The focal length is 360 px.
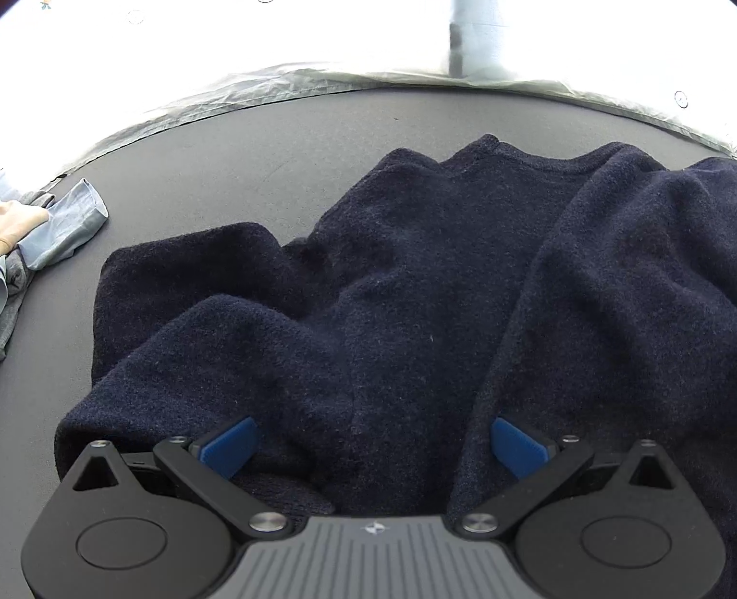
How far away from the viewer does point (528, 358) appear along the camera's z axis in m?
0.152

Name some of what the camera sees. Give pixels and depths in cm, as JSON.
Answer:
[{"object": "dark grey table", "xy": [230, 147], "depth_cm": 35.4}, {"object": "dark navy knit sweater", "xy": [423, 296], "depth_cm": 18.1}]

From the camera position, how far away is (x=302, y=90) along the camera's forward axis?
40.0cm

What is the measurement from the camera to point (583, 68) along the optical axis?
0.333 meters

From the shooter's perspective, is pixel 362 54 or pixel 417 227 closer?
pixel 417 227

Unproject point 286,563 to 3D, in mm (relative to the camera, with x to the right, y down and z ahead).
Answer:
(-14, 43, 46)

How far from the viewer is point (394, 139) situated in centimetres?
32.1

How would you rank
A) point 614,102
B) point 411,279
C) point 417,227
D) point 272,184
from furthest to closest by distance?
point 614,102, point 272,184, point 417,227, point 411,279

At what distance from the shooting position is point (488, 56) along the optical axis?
1.133 ft

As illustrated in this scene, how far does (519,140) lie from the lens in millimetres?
312

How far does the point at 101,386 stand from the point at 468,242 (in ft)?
0.721

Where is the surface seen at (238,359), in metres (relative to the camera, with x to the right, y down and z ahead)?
(-0.063, 0.029, 0.165)

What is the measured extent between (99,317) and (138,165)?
1.091 ft

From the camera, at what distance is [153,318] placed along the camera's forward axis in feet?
0.580

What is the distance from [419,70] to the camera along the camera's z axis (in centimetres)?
37.9

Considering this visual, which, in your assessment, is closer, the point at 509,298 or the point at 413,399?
the point at 413,399

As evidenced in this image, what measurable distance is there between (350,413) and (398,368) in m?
0.033

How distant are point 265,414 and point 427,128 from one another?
1.006 feet
